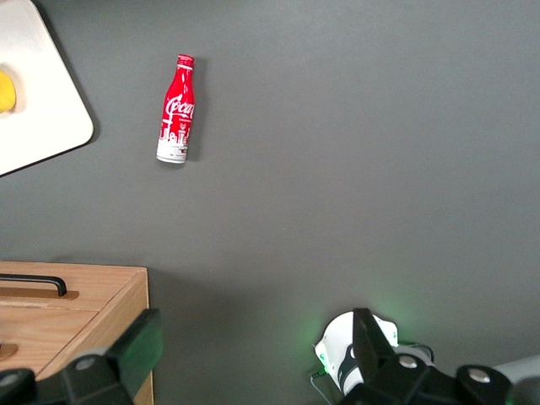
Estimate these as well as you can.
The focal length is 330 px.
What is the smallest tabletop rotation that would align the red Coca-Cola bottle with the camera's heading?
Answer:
14 deg.
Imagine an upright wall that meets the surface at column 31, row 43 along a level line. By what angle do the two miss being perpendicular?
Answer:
2 deg.
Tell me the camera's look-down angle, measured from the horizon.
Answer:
76 deg.
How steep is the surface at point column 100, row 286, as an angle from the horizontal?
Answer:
88 deg.
